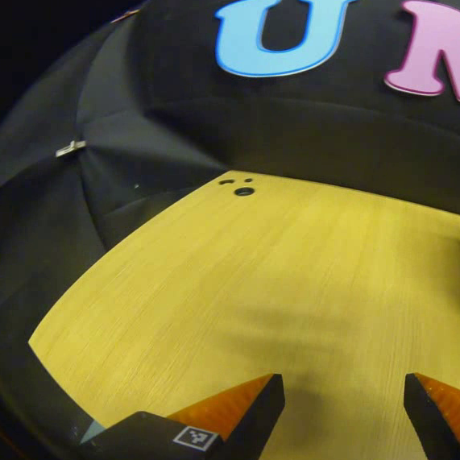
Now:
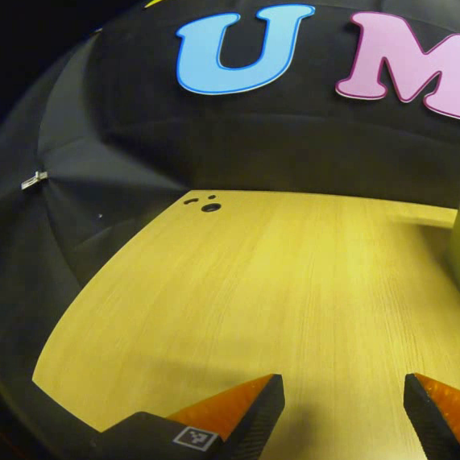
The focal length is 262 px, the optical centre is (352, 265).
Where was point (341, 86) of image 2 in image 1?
[391, 78]
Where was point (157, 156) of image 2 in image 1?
[197, 134]
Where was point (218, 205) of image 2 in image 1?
[252, 190]
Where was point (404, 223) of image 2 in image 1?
[444, 236]
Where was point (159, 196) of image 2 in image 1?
[199, 173]
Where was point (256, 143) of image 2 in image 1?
[299, 130]
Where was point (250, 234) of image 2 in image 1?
[276, 226]
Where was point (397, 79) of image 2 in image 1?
[456, 76]
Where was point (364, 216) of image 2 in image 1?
[404, 221]
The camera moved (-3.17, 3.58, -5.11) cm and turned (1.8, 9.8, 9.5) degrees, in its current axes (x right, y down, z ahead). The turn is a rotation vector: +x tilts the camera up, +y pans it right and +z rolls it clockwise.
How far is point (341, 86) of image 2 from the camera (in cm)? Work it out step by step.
Same point in image 1: (391, 78)
Lens distortion: too large to triangulate
Depth ≈ 46.8 cm
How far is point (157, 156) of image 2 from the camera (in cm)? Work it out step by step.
Same point in image 1: (197, 134)
Lens distortion: too large to triangulate
Depth ≈ 55.5 cm
